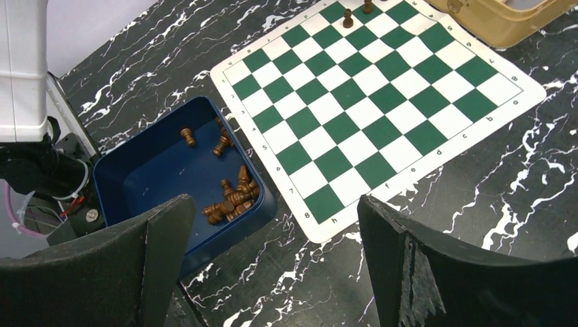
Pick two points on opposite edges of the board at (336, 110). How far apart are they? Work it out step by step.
True span ≈ 33.2 cm
Edge pixels: (261, 159), (462, 29)
Span in pixels = √((462 − 261)² + (159 − 29)²) = 239 px
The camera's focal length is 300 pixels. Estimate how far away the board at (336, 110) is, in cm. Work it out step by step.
Distance = focal length × true span ÷ span in pixels = 300 × 33.2 ÷ 239 = 41.7 cm
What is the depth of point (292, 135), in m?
0.40
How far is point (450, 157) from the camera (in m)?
0.34
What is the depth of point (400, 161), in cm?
35.5
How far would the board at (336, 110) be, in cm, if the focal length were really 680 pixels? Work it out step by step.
Distance = focal length × true span ÷ span in pixels = 680 × 33.2 ÷ 239 = 94.5 cm
